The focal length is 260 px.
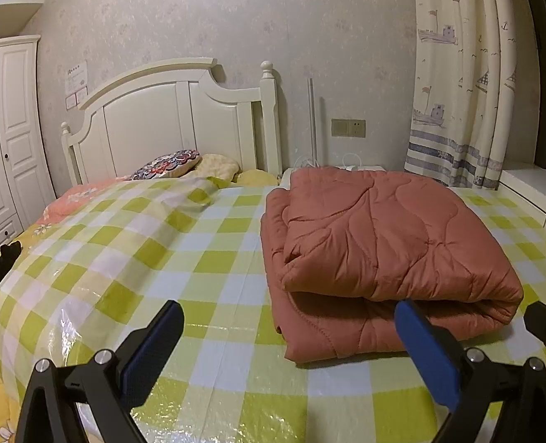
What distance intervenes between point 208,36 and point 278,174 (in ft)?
2.852

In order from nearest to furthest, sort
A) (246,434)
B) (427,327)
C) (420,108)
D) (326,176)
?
(427,327), (246,434), (326,176), (420,108)

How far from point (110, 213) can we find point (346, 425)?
537mm

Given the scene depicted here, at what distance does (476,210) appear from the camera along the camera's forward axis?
17.59 inches

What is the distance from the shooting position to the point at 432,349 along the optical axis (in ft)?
0.227

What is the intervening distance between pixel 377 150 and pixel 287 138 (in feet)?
1.559

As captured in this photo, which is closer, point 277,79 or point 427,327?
point 427,327

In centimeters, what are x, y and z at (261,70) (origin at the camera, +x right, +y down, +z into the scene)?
(-6.7, -76.2, 113.2)

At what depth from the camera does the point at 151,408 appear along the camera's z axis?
0.579 feet

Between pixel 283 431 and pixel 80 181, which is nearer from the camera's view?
pixel 283 431

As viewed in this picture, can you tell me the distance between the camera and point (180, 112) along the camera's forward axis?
1230 mm

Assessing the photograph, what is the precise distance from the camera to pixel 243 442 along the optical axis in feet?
0.497

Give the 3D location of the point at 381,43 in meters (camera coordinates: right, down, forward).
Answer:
(0.525, -0.911, 0.979)

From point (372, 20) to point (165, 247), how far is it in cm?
136.3

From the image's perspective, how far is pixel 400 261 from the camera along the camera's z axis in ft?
0.614

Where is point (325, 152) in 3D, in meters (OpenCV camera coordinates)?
(0.268, -0.359, 1.282)

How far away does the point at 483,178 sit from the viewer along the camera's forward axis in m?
0.566

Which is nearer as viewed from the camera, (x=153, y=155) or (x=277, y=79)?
(x=277, y=79)

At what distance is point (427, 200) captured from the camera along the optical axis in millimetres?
259

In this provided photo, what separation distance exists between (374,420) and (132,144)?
1.646m

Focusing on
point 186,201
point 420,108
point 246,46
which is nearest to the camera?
point 186,201

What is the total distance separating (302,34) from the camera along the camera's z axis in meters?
1.022

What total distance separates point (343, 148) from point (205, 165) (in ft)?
2.279
